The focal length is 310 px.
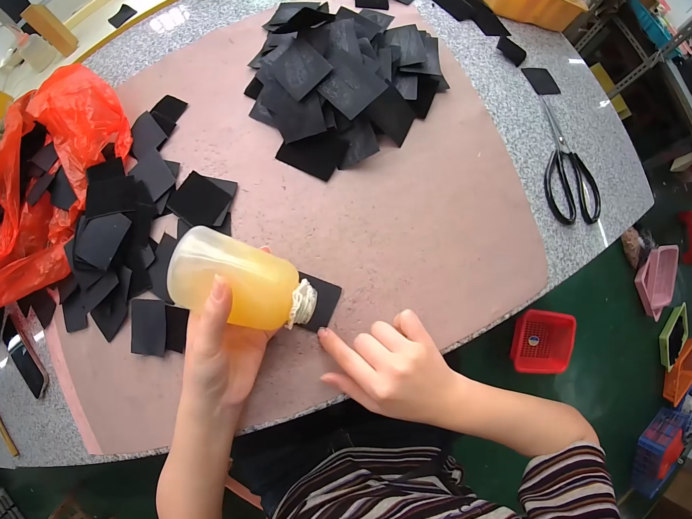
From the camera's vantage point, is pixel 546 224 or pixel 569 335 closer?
pixel 546 224

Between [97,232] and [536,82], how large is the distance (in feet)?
2.079

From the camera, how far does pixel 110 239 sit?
0.850ft

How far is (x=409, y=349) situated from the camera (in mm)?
258

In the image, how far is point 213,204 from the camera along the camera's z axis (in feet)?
0.979

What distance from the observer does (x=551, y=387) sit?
3.910ft

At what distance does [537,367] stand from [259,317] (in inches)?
44.92

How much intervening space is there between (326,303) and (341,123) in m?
0.188

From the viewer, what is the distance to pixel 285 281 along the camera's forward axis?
21.6cm

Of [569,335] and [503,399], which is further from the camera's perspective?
[569,335]

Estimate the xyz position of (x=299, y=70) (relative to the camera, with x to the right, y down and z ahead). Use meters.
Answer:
(-0.044, -0.196, 0.269)

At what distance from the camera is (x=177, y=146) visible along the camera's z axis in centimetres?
31.1

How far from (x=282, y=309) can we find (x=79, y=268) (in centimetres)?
26.9

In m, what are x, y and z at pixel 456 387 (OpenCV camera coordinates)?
(0.109, 0.121, 0.262)

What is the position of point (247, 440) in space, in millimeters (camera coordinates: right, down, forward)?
(-161, 304, 428)

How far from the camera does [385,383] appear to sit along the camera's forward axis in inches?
9.53

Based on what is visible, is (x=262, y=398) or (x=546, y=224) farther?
(x=546, y=224)

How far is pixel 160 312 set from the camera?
282 mm

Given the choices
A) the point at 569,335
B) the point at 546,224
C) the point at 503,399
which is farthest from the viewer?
the point at 569,335

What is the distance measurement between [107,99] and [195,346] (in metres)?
0.332

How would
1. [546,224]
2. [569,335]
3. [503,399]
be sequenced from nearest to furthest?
1. [503,399]
2. [546,224]
3. [569,335]

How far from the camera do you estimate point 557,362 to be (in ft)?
3.180

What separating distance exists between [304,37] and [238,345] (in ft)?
1.055
